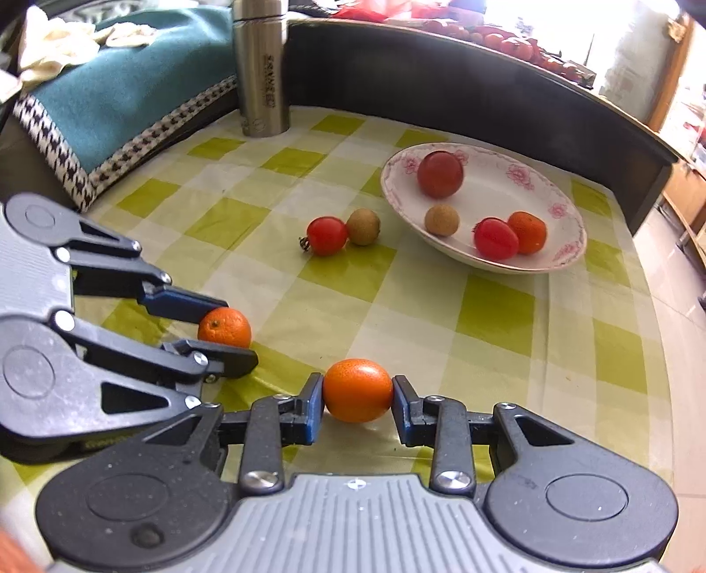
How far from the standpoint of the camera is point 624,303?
0.724 feet

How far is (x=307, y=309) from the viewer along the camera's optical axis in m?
0.210

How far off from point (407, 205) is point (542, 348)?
0.155 metres

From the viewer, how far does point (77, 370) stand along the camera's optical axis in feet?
0.237

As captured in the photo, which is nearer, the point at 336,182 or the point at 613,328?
the point at 613,328

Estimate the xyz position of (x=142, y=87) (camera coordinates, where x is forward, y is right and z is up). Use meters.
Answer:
(0.256, -0.248, 0.253)

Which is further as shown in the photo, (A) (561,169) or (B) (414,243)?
(A) (561,169)

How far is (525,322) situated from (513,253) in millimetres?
51

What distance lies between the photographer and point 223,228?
0.251 meters

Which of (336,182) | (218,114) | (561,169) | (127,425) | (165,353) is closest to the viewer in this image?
(127,425)

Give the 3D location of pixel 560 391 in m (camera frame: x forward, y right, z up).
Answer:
(0.176, 0.131, -0.055)

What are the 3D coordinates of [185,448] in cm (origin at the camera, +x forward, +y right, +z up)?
(6.0, -3.8, -3.2)

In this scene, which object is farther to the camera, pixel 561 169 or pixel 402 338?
pixel 561 169

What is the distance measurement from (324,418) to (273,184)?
8.90 inches

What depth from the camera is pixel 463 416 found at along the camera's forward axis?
8.6 centimetres

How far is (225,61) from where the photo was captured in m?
0.357

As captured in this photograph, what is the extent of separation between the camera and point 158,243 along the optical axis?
235 millimetres

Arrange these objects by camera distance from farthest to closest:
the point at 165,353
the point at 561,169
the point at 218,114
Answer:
the point at 218,114 > the point at 561,169 > the point at 165,353

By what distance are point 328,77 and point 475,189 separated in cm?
27.0

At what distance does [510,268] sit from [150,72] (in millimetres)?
429

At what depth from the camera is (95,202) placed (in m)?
0.263

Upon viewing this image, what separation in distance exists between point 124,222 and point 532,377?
360mm

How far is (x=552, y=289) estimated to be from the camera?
9.00 inches
